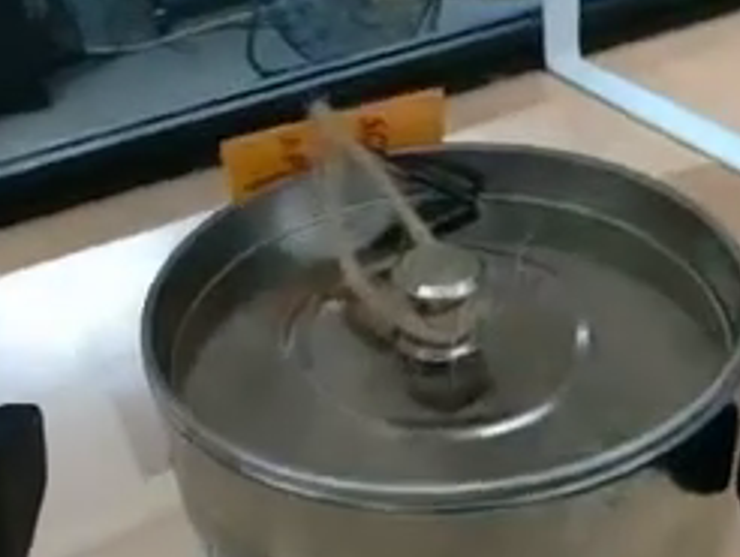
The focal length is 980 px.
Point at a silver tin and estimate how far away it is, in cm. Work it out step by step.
Location: (440, 453)
Edges: (175, 477), (732, 477)
Size in the image = 732 - 175 = 557 px
Real size ≈ 6.3 cm
Distance = focal length * real size / size in the image = 980 * 6.3 / 557 = 11.1 cm
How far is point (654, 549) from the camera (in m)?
0.106
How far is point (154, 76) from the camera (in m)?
2.950
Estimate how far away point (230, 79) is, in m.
2.848
